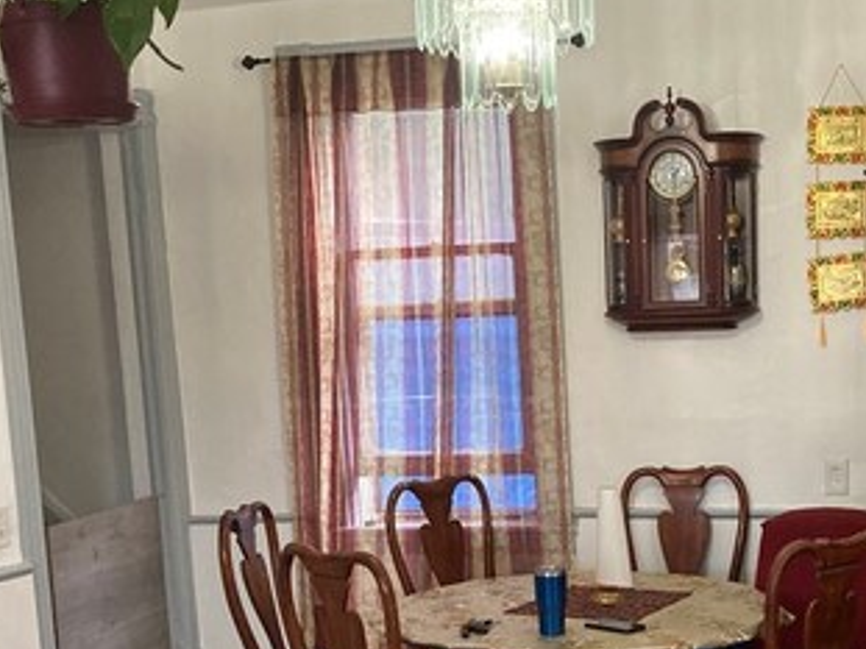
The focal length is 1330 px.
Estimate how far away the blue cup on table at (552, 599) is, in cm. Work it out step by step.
Opposite edges: (550, 567), (550, 639)
Real size ≈ 17.1 cm
Apparent size = 639 - 567 = 72 px
Distance from the camera = focal length × real size / apparent size = 1330 × 17.1 / 72 = 315.9 cm
